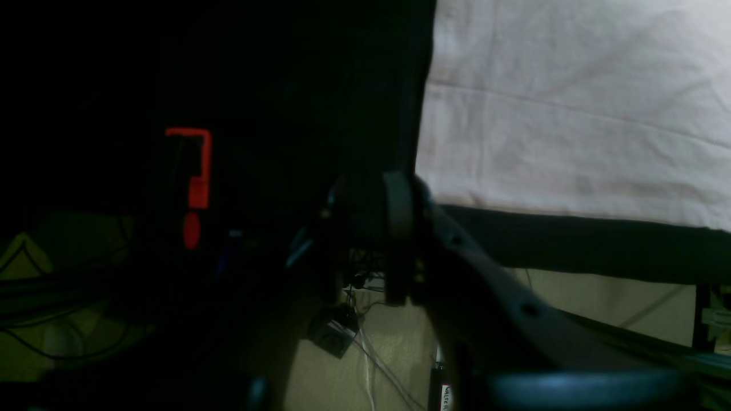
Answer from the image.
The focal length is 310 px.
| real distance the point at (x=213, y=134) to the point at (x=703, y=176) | 39 centimeters |
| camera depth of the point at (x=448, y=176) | 23 centimeters |
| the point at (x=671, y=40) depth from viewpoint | 27 centimeters |
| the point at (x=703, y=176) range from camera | 25 centimeters |
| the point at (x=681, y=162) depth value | 25 centimeters |
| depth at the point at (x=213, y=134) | 22 centimeters |
